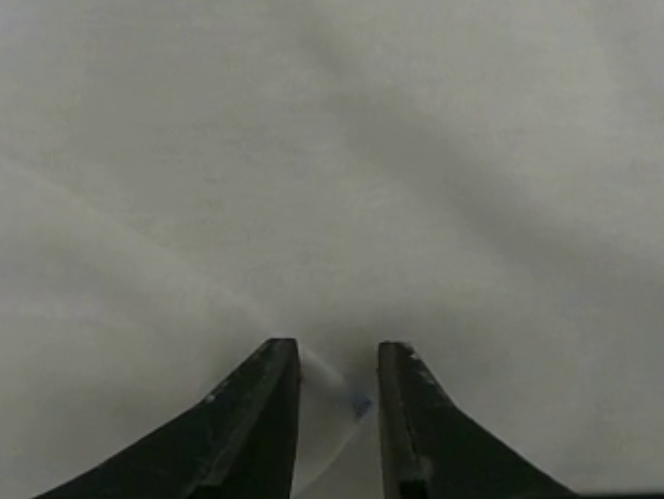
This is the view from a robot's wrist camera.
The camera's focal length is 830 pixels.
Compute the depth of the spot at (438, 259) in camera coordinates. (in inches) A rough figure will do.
6
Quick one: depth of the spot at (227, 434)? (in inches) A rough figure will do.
4
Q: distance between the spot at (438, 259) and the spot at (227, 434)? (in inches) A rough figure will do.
3
